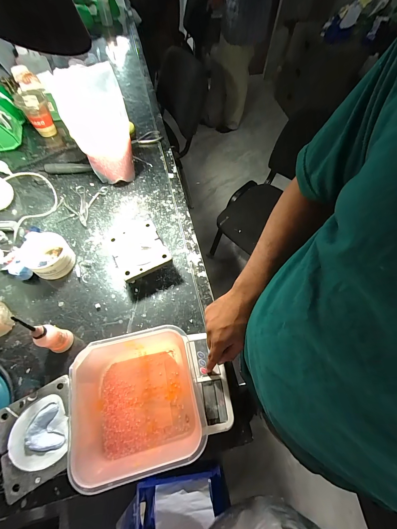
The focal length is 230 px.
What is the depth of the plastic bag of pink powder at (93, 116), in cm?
58.2
